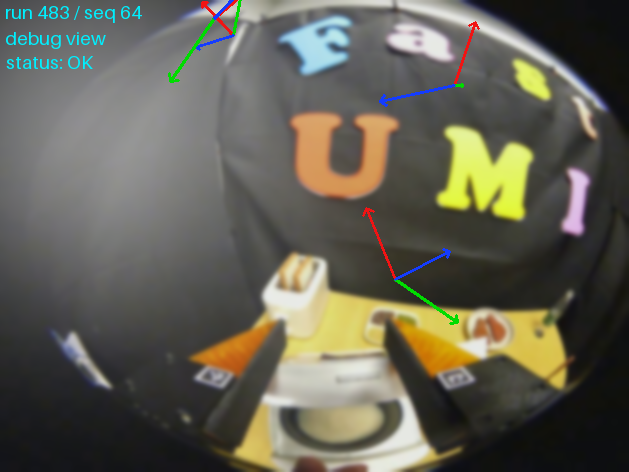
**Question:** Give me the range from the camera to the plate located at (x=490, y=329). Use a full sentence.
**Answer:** The z-distance from the camera to the plate located at (x=490, y=329) is 41.0 cm.

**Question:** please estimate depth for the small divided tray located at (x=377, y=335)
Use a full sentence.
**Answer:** In this image, the depth of the small divided tray located at (x=377, y=335) is roughly 48.6 cm.

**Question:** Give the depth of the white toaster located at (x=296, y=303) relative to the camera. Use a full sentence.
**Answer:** Measured from the camera, the white toaster located at (x=296, y=303) is 42.4 cm away.

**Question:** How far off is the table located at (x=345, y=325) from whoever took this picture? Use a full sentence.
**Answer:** Measured from the camera, the table located at (x=345, y=325) is 53.5 cm away.

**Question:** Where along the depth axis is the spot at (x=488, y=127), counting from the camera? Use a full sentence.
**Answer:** The depth of the spot at (x=488, y=127) is 37.5 cm.

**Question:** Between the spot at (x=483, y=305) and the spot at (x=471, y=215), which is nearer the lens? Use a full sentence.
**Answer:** Between the spot at (x=471, y=215) and the spot at (x=483, y=305), the one closer to the camera is the spot at (x=471, y=215).

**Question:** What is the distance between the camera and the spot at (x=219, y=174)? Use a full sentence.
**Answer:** The distance between the camera and the spot at (x=219, y=174) comes out to 62.9 cm.

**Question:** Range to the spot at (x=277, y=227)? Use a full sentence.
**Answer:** From where the picture was taken, the spot at (x=277, y=227) is about 71.5 cm away.

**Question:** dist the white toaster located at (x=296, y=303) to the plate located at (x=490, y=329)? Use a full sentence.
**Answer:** Taking depth into account, the white toaster located at (x=296, y=303) and the plate located at (x=490, y=329) are 59.6 cm apart.

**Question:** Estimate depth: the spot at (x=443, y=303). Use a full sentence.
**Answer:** The depth of the spot at (x=443, y=303) is 64.6 cm.

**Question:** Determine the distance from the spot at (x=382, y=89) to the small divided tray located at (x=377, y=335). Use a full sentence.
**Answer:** As the crow flies, the spot at (x=382, y=89) to the small divided tray located at (x=377, y=335) is 79.0 cm.

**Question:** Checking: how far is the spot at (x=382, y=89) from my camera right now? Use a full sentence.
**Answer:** Along the camera's viewing axis, the spot at (x=382, y=89) is 44.0 cm out.

